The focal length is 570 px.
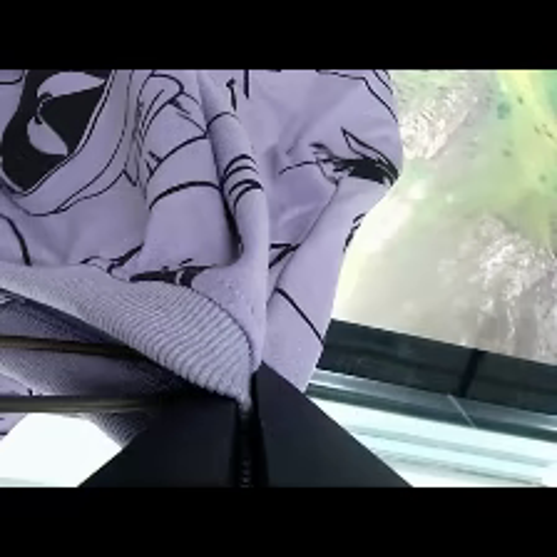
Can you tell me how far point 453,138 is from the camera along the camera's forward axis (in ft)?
1.150

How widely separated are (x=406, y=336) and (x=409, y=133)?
0.136m

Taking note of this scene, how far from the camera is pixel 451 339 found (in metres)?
0.395

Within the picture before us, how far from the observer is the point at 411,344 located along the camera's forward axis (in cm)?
39.7

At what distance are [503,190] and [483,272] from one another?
0.054m

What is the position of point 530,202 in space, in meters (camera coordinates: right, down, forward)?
(0.184, -0.068, 0.363)

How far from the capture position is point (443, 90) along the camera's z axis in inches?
13.46

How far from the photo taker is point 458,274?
379 millimetres

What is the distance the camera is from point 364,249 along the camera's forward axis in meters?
0.372

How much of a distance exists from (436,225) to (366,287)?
2.33 inches

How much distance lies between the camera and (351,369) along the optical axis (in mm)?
402

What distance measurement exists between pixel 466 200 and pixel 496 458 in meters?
0.198

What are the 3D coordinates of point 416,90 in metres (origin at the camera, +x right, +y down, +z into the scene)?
(0.104, -0.130, 0.341)

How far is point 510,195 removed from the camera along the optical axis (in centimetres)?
36.2

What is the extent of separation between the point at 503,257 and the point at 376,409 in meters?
0.135

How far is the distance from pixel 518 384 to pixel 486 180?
0.149m

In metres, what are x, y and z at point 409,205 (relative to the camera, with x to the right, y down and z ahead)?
(0.106, -0.066, 0.363)

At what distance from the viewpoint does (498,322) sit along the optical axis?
1.279 ft
